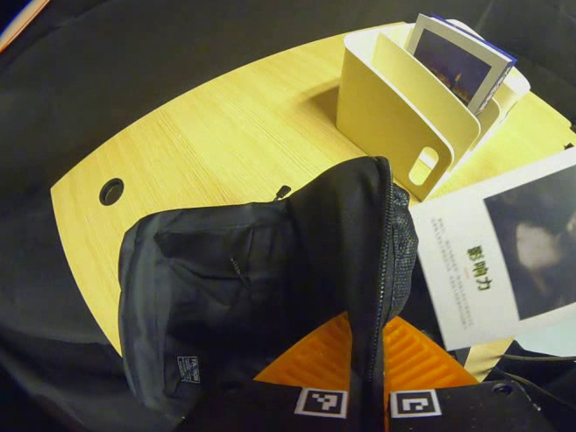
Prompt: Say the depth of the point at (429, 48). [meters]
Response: 0.318 m.

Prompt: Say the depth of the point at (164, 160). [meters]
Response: 0.476 m.

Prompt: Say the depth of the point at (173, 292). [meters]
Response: 0.310 m.

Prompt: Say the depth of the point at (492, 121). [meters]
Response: 0.355 m.

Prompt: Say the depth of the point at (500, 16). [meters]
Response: 0.528 m.

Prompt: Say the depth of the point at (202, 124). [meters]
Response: 0.507 m.

